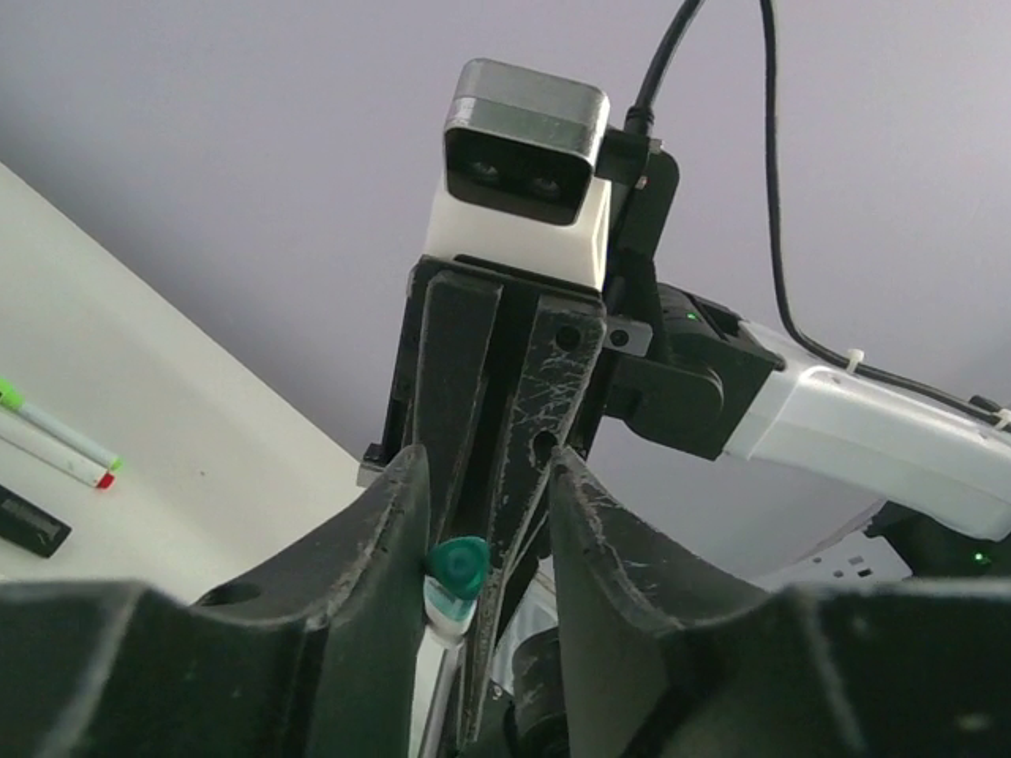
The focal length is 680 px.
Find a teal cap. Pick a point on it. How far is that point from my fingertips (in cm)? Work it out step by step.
Where the fingertips would meet: pixel (489, 462), depth: about 14.9 cm
Teal cap: pixel (457, 559), depth: about 12.9 cm
Forward = object depth - fingertip depth = 12.9 - 14.9 = -2.0 cm
Right of the fingertips: about -0.6 cm
Down from the fingertips: about 1.6 cm
Straight-line distance = sqrt(forward^2 + right^2 + down^2) = sqrt((-2.0)^2 + (-0.6)^2 + 1.6^2) = 2.6 cm
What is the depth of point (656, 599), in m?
0.07
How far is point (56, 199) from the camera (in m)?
0.68
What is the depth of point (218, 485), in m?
0.53
